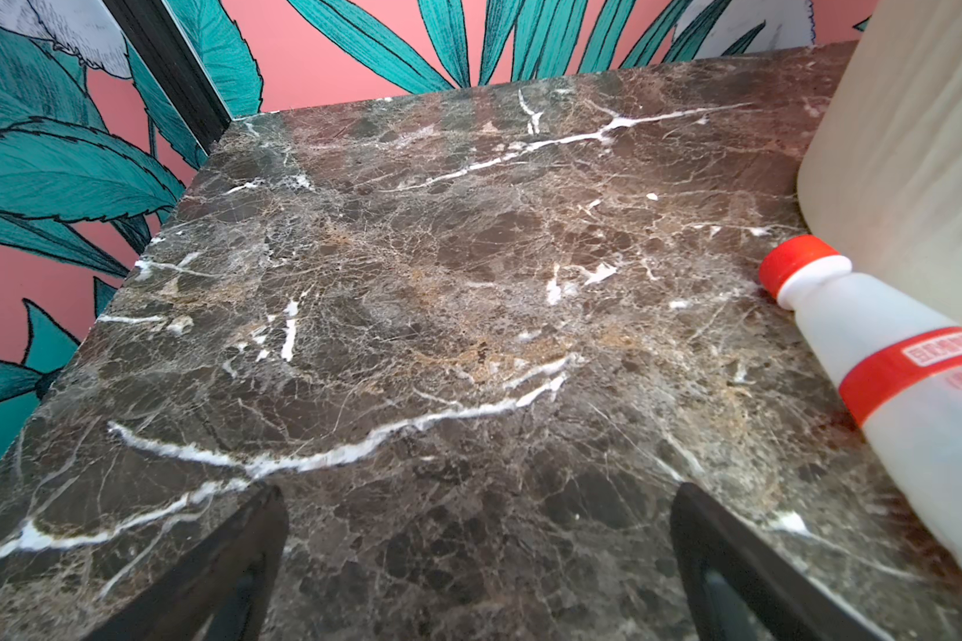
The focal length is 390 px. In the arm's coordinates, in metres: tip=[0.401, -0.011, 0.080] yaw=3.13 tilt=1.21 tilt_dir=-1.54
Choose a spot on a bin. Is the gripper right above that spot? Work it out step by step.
Bin: pixel (924, 155)
Going straight down, the gripper lands at: (498, 558)
Offset right in the picture ~ 0.181 m
Offset up in the picture ~ 0.112 m
Picture right, in the arm's axes = (cos(yaw), sin(yaw)) = (cos(3.13), sin(3.13)) = (-1.000, 0.012)
Picture up, in the arm's axes = (-sin(yaw), cos(yaw)) = (-0.012, -1.000)
Move = offset right * picture right + offset up * picture up = 0.181 * (-1.000, 0.012) + 0.112 * (-0.012, -1.000) = (-0.182, -0.110) m
New position = tip + move = (0.401, -0.011) + (-0.182, -0.110) = (0.219, -0.121) m
Length of the move = sqrt((-0.182)**2 + (-0.110)**2) = 0.213 m
Lined up (within 0.02 m)? 0.213 >= 0.02, so no
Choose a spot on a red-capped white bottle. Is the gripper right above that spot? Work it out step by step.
Red-capped white bottle: pixel (918, 427)
Going straight down, the gripper lands at: (498, 558)
Offset right in the picture ~ 0.139 m
Offset up in the picture ~ 0.025 m
Picture right, in the arm's axes = (cos(yaw), sin(yaw)) = (cos(3.13), sin(3.13)) = (-1.000, 0.012)
Picture up, in the arm's axes = (-sin(yaw), cos(yaw)) = (-0.012, -1.000)
Move = offset right * picture right + offset up * picture up = 0.139 * (-1.000, 0.012) + 0.025 * (-0.012, -1.000) = (-0.139, -0.023) m
New position = tip + move = (0.401, -0.011) + (-0.139, -0.023) = (0.262, -0.034) m
Length of the move = sqrt((-0.139)**2 + (-0.023)**2) = 0.141 m
Lined up (within 0.02 m)? 0.141 >= 0.02, so no
